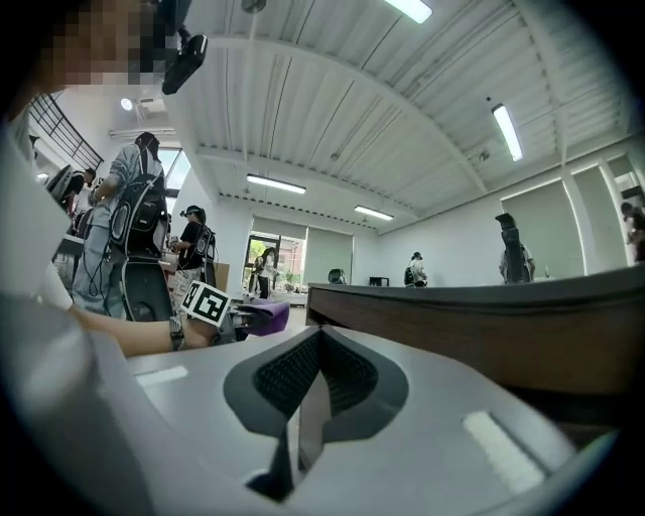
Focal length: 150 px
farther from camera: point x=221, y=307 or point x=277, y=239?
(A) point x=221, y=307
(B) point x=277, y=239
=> B
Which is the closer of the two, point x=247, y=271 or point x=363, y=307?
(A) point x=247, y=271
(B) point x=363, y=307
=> B
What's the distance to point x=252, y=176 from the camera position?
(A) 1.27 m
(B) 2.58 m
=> B
